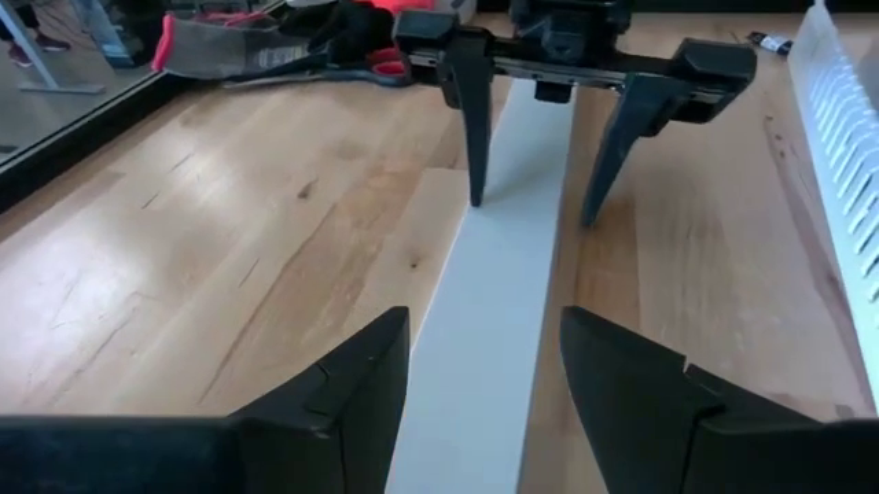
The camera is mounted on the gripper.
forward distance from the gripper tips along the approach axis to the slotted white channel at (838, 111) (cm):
16.8
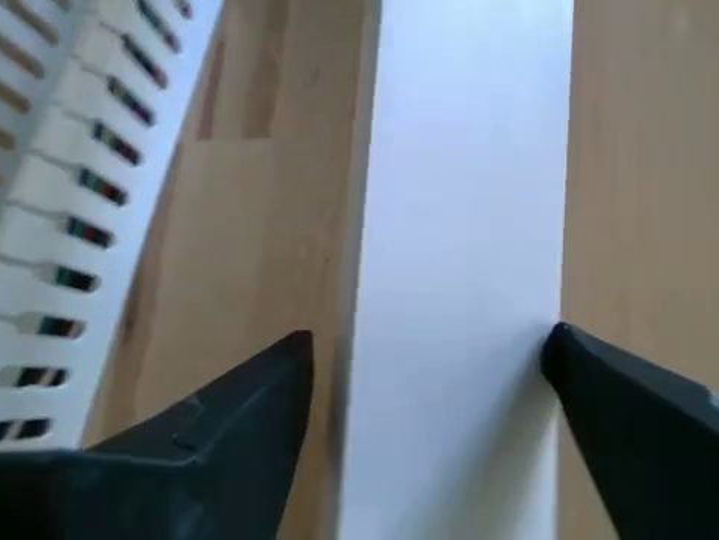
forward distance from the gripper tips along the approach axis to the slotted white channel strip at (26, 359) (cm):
2.0
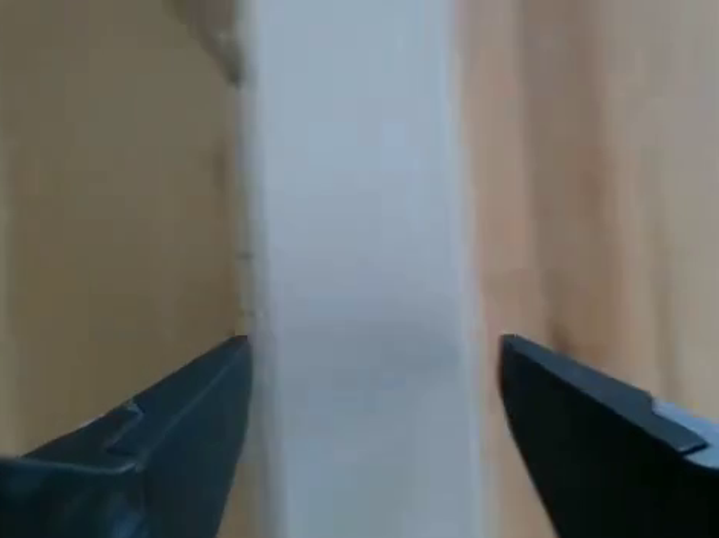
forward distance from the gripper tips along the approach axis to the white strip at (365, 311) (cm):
5.2
